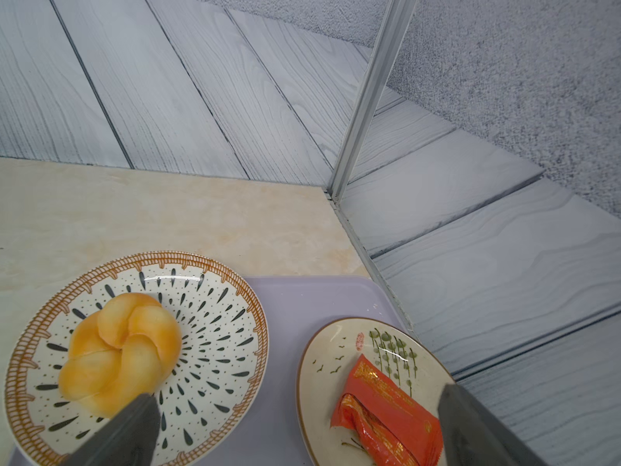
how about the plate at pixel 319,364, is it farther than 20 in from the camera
no
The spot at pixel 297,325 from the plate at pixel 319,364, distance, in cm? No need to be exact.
Straight line: 5 cm.
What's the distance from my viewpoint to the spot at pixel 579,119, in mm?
It's about 287 mm away.
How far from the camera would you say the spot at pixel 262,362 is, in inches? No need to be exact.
Roughly 9 in from the viewpoint.
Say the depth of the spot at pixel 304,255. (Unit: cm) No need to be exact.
Its depth is about 40 cm.
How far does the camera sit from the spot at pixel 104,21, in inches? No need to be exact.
It's roughly 14 in from the lens.
